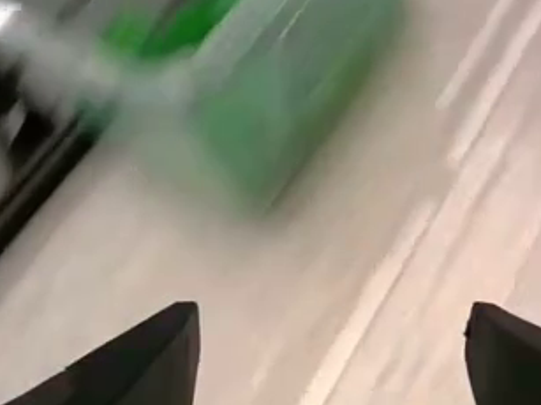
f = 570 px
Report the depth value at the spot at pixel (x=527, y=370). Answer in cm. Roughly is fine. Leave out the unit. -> 8
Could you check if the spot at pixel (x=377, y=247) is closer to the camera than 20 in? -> yes
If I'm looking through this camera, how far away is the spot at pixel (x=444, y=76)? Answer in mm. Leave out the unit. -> 374
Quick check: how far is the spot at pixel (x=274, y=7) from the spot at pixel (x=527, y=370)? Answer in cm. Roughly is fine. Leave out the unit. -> 18
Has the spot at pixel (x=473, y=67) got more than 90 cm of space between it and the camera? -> no
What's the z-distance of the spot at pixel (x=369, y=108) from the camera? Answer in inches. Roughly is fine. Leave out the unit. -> 15
